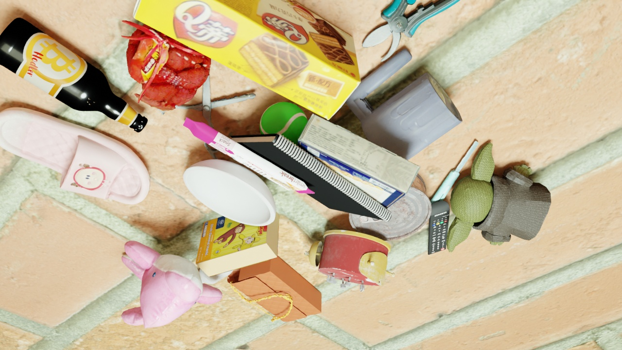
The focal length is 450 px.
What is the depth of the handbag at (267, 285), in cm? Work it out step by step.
Opposite edges: (227, 279), (320, 312)
Physical span parallel to the image plane ≈ 19.5 cm
Apparent span = √((320 − 227)² + (312 − 279)²) = 99 px
Depth = focal length × physical span / apparent span = 450 × 19.5 / 99 = 88.6 cm
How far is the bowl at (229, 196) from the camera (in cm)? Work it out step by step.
Opposite edges: (185, 170), (275, 217)
Physical span parallel to the image plane ≈ 15.4 cm
Apparent span = √((275 − 185)² + (217 − 170)²) = 102 px
Depth = focal length × physical span / apparent span = 450 × 15.4 / 102 = 67.9 cm
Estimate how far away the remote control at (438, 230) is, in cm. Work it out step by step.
Opposite edges: (440, 200), (436, 252)
Physical span parallel to the image plane ≈ 9.1 cm
Apparent span = √((440 − 436)² + (252 − 200)²) = 52 px
Depth = focal length × physical span / apparent span = 450 × 9.1 / 52 = 78.8 cm
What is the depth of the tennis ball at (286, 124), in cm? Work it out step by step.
Opposite edges: (262, 115), (305, 126)
Physical span parallel to the image plane ≈ 6.0 cm
Apparent span = √((305 − 262)² + (126 − 115)²) = 44 px
Depth = focal length × physical span / apparent span = 450 × 6.0 / 44 = 61.4 cm
